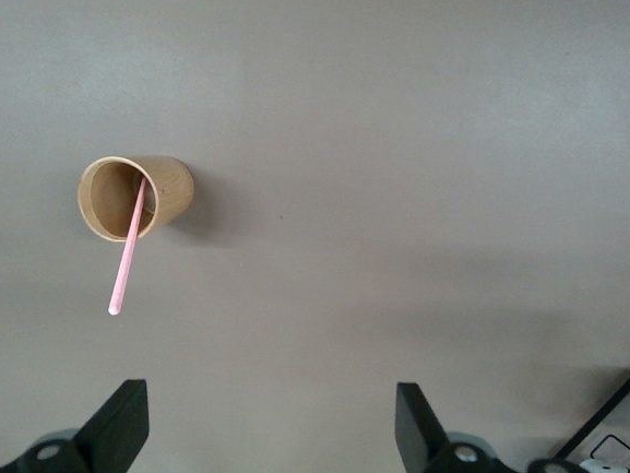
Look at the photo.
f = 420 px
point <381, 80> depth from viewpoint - 50.0 cm.
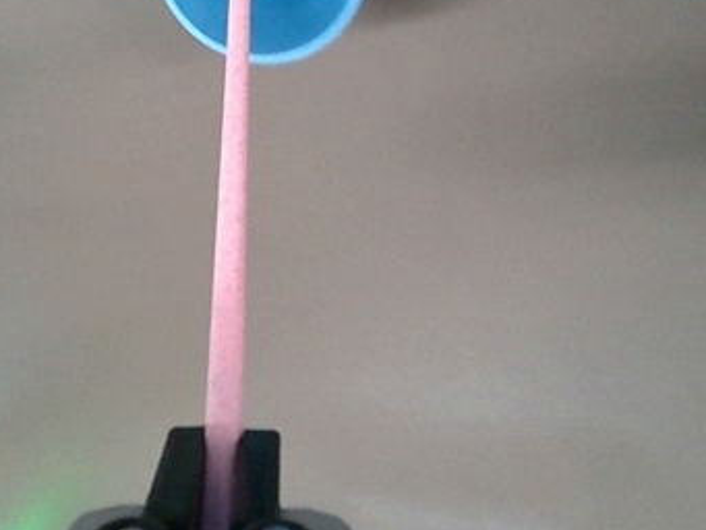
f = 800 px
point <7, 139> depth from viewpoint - 44.7 cm.
